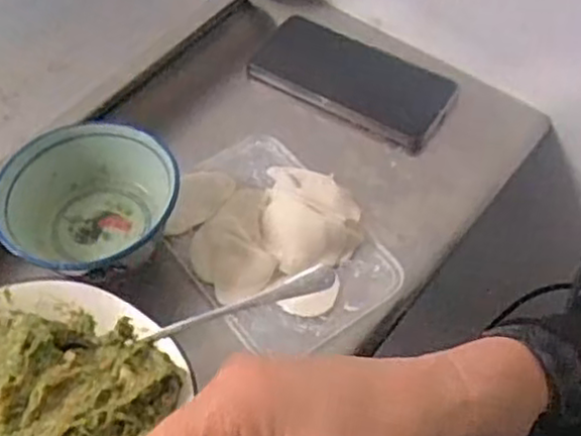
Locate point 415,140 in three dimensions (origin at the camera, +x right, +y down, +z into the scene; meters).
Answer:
(0.099, -0.061, 0.575)

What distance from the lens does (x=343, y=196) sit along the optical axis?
1.714ft

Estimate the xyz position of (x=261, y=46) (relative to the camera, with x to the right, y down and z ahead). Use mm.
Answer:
(-24, -146, 633)

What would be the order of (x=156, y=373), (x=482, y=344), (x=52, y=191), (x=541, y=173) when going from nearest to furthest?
(x=482, y=344) → (x=156, y=373) → (x=52, y=191) → (x=541, y=173)

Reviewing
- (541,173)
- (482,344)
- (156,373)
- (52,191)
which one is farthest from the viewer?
(541,173)

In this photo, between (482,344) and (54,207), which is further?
(54,207)

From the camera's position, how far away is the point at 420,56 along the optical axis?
63.0 cm

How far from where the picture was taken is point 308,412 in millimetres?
259

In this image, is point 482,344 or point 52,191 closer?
point 482,344

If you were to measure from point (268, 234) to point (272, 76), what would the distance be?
6.91 inches

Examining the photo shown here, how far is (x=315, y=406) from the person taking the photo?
0.854 ft

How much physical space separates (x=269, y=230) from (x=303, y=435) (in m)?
0.254

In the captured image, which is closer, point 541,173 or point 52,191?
point 52,191

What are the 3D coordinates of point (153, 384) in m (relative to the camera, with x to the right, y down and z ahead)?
(-0.074, 0.091, 0.393)

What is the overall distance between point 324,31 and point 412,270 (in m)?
0.250

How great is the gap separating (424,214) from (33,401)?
295mm

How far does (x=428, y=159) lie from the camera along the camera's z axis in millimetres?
568

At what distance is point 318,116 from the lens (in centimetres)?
59.2

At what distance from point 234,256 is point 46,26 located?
32.5cm

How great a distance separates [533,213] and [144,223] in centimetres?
33.8

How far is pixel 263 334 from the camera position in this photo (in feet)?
1.521

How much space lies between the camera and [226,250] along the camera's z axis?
496mm

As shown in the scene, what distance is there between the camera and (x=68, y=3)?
694mm
